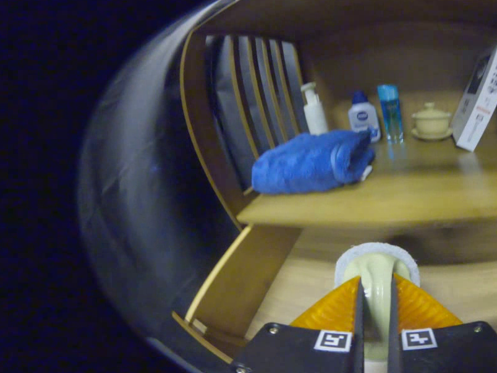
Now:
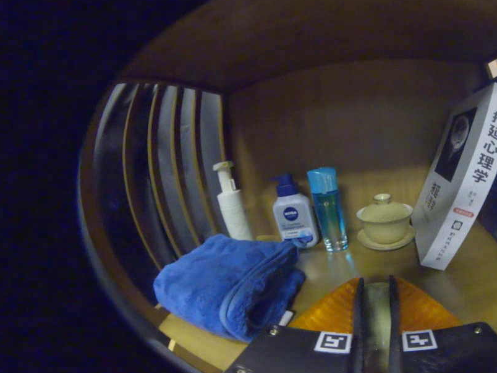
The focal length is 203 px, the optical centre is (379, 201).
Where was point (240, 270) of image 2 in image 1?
[338, 137]
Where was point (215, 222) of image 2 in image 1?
[298, 127]
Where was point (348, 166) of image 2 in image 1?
[403, 88]
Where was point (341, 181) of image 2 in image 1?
[399, 96]
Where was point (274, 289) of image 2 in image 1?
[361, 150]
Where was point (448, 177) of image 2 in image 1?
[474, 93]
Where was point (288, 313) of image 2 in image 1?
[369, 168]
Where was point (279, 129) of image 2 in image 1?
[349, 62]
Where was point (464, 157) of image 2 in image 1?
[482, 81]
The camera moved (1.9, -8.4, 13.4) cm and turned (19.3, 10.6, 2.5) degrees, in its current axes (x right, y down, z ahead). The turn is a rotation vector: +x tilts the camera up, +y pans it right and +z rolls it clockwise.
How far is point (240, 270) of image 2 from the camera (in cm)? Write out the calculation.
Same point in image 1: (338, 137)
Lens distortion: too large to triangulate
Depth by eye ≈ 15.2 cm
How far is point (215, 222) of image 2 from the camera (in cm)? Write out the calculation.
Same point in image 1: (298, 127)
Lens distortion: too large to triangulate
Depth by eye ≈ 25.6 cm
